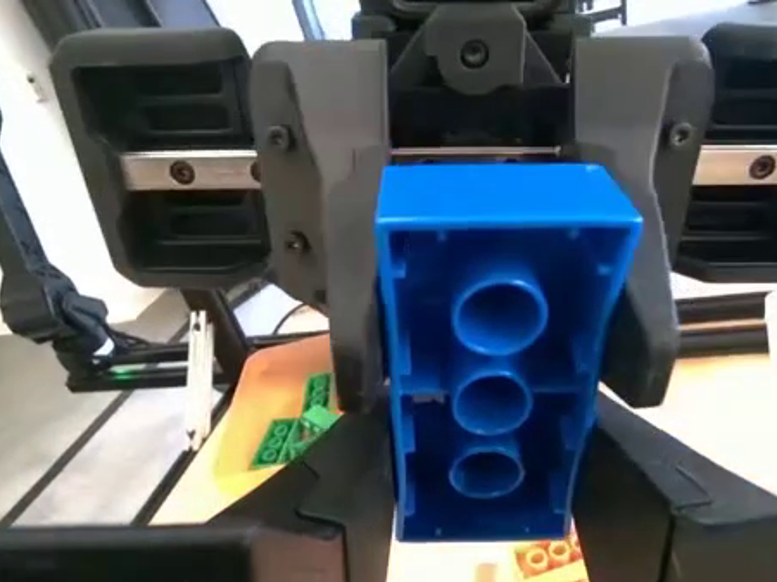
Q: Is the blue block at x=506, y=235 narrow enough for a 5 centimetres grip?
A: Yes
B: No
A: A: Yes
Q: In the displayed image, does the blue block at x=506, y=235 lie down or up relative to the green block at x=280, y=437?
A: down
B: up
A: B: up
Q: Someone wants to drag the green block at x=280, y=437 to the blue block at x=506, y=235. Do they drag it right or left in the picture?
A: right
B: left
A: A: right
